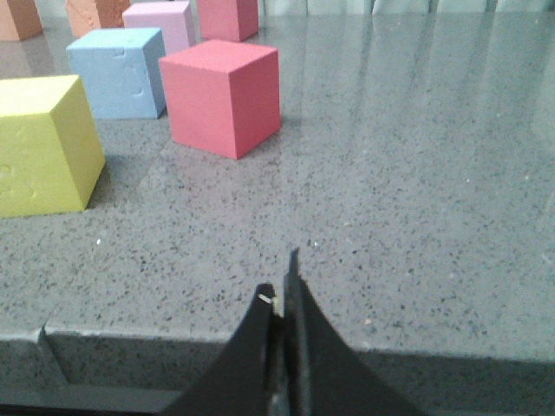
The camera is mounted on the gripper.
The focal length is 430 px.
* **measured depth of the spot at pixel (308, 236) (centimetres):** 23
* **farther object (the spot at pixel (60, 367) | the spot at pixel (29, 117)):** spot at pixel (29, 117)
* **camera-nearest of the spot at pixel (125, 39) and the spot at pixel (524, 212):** spot at pixel (524, 212)
